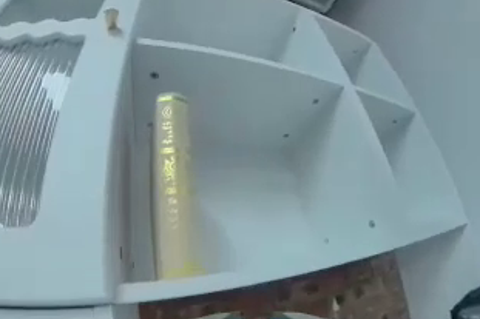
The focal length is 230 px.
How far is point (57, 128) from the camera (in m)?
0.174
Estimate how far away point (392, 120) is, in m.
0.579
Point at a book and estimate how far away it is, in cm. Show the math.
Position in the image: (170, 185)
Opposite edges: (153, 187), (191, 183)
Span in pixels = √((191 - 153)² + (187 - 183)²) = 38 px
Physical span ≈ 4.1 cm
Depth = focal length × physical span / span in pixels = 230 × 4.1 / 38 = 24.8 cm
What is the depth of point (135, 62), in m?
0.295
